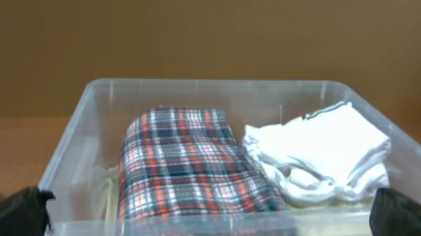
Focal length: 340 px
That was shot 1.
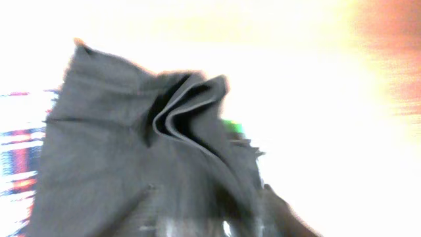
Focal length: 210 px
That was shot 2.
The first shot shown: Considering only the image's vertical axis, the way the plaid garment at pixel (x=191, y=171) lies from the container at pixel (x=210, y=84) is down.
